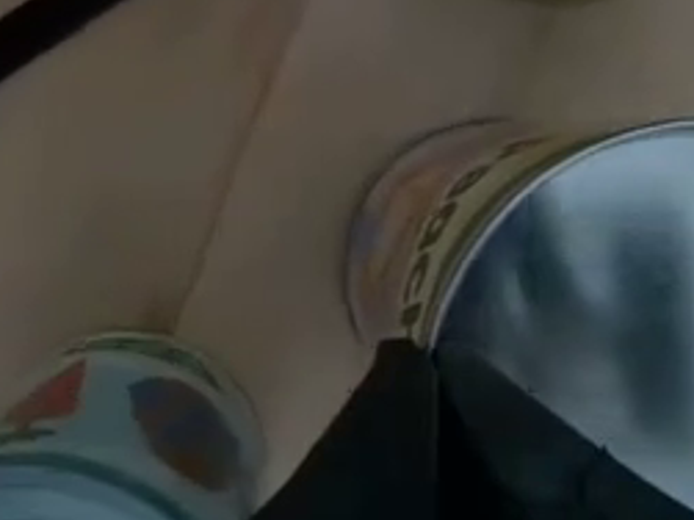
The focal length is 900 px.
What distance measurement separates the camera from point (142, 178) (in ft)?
0.654

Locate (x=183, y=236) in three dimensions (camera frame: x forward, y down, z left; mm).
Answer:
(202, -5, 37)

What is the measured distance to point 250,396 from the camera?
0.209 metres

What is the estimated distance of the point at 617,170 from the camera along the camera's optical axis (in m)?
0.108

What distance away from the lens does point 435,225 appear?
0.408 feet

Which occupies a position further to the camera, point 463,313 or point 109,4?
point 109,4

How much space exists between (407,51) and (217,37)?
0.138ft

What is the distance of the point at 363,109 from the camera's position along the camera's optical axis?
7.84 inches

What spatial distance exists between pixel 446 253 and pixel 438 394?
2.8 centimetres

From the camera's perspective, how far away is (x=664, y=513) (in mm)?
66

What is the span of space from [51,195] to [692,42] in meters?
0.149

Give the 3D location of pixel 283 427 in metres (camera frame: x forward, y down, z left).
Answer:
(0.210, 0.039, 0.015)

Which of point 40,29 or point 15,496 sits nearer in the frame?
point 15,496

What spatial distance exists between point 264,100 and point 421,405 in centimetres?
12.5

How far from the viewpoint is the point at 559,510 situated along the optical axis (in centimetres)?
6.6

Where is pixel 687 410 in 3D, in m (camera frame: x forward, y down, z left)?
(0.111, 0.019, -0.042)

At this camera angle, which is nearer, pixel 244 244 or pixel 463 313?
pixel 463 313

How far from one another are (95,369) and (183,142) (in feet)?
0.181

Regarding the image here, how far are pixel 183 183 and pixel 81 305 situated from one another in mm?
36

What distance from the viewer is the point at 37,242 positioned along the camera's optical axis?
0.658 feet

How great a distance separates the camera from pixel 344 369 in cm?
20.8
